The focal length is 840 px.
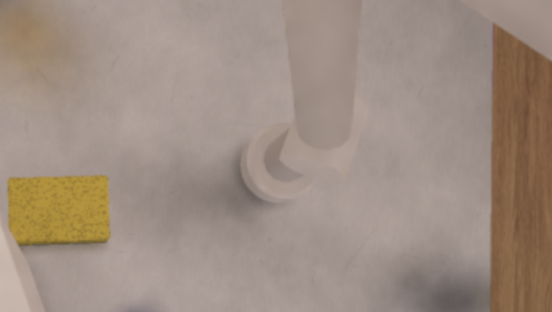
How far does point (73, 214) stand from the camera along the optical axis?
726 mm

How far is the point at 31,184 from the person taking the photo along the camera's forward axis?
0.72 metres

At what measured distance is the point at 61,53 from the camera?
788 mm

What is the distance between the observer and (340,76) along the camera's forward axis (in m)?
0.52

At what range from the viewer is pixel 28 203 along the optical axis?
71.8 cm

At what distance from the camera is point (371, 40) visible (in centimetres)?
87.1
